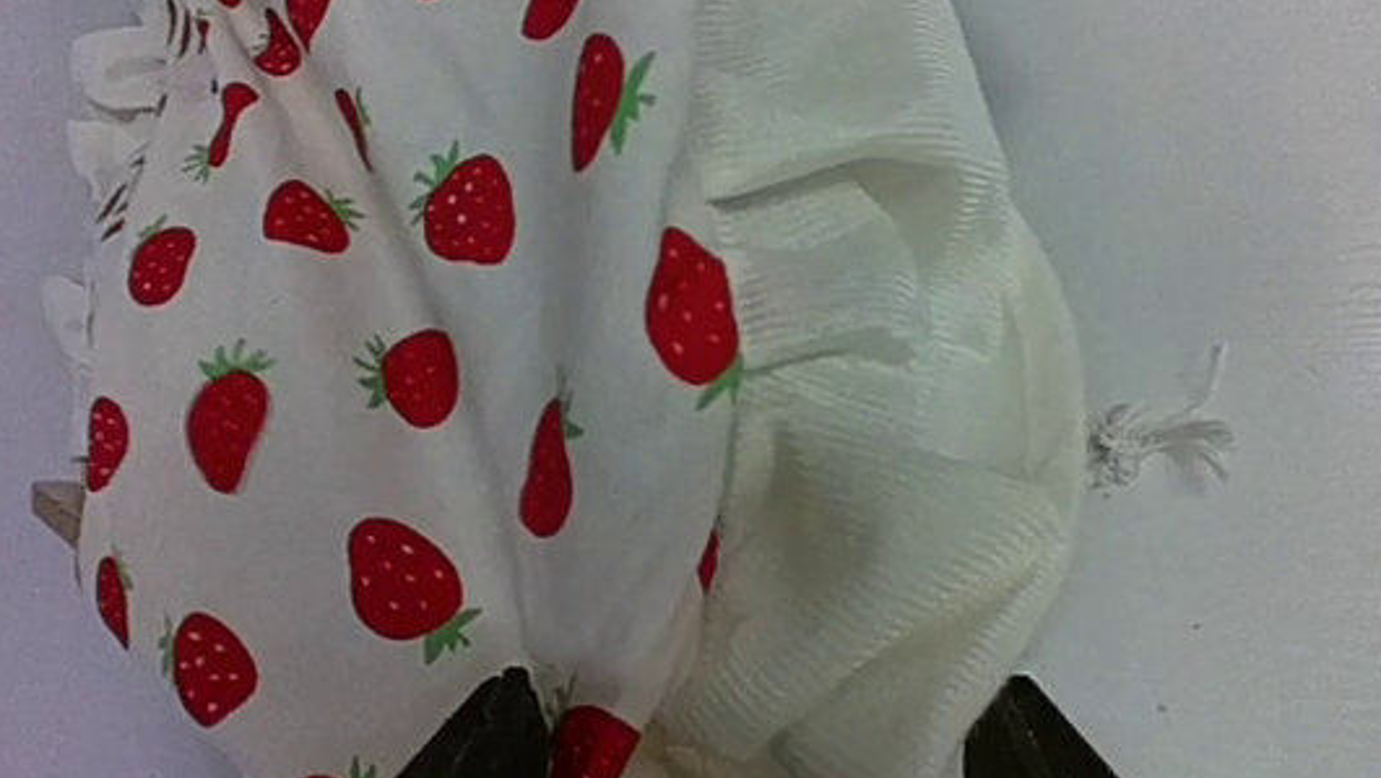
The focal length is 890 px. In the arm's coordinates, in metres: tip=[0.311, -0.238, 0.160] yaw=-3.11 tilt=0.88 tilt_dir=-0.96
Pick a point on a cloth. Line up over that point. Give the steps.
Cloth: at (651, 378)
Where the gripper would land: (804, 714)
Gap right in the image ~ -0.014 m
Gap up in the image ~ 0.042 m
Image right, in the arm's axes = (cos(yaw), sin(yaw)) = (cos(-3.11), sin(-3.11)) = (-1.000, -0.032)
Image up, in the arm's axes = (-sin(yaw), cos(yaw)) = (0.032, -1.000)
Move = gap right * image right + gap up * image up = -0.014 * (-1.000, -0.032) + 0.042 * (0.032, -1.000) = (0.015, -0.042) m
Target = tip + move = (0.311, -0.238) + (0.015, -0.042) = (0.326, -0.280) m
Length of the move = sqrt(0.015**2 + (-0.042)**2) = 0.045 m
Lined up before moving (within 0.02 m)? 0.045 >= 0.02, so no
